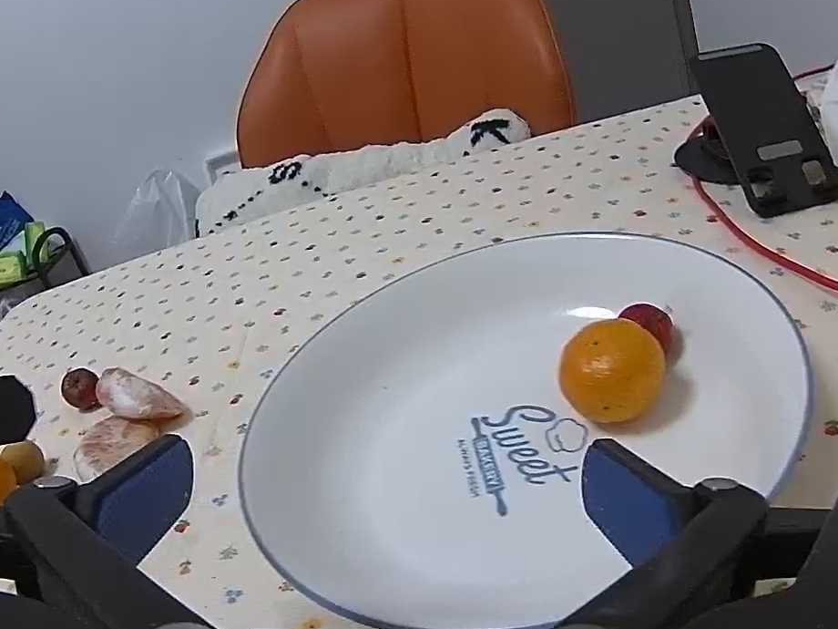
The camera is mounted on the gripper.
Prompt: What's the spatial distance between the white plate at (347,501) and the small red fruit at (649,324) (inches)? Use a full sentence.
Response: The direct distance between the white plate at (347,501) and the small red fruit at (649,324) works out to 5.4 inches.

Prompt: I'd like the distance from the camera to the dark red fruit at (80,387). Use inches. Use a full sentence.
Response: The camera sees the dark red fruit at (80,387) at a depth of 15.2 inches.

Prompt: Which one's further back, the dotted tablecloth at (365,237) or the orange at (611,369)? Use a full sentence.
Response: Of the two, the dotted tablecloth at (365,237) and the orange at (611,369), the farther is the dotted tablecloth.

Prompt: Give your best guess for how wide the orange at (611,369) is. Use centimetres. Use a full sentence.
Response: To grasp the orange at (611,369), the gripper must open about 3.9 centimetres.

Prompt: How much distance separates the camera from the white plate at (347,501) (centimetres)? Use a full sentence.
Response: From the lens, the white plate at (347,501) is about 25.0 centimetres away.

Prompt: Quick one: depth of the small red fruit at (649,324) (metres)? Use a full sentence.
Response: The depth of the small red fruit at (649,324) is 0.255 metres.

